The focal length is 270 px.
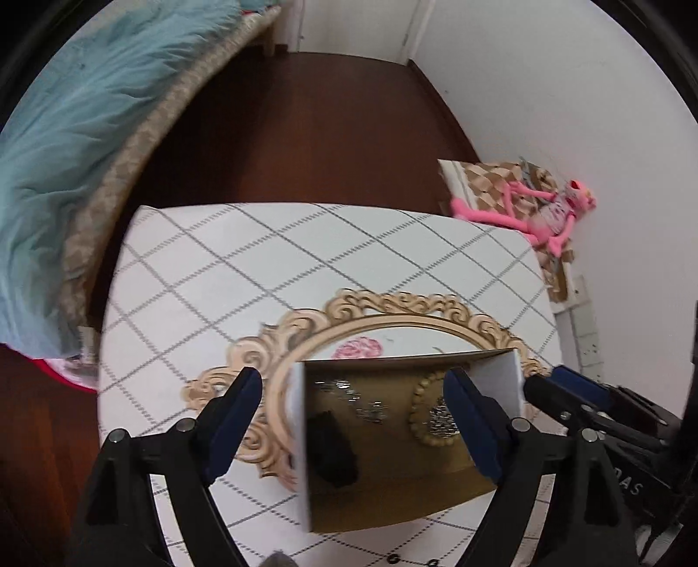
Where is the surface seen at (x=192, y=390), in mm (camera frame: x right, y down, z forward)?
(-141, 83, 196)

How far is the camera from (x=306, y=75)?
3.906 ft

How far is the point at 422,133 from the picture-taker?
1.120 meters

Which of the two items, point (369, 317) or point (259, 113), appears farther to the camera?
point (259, 113)

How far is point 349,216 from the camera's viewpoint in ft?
0.950

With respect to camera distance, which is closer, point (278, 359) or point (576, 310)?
point (278, 359)

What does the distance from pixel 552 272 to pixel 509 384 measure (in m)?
0.664

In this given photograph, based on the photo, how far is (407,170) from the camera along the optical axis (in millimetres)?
981

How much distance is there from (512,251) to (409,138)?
1.008 meters

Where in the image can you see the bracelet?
[418,401]

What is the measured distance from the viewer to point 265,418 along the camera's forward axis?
0.202 metres

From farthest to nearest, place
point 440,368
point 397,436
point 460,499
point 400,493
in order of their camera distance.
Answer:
1. point 440,368
2. point 397,436
3. point 400,493
4. point 460,499

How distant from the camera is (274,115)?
3.219 feet

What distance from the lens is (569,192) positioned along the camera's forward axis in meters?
0.501

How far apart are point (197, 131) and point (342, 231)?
3.654 ft

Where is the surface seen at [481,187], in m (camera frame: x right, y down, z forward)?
(0.384, -0.321, 0.675)

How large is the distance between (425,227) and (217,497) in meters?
0.362

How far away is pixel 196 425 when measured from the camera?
7.0cm
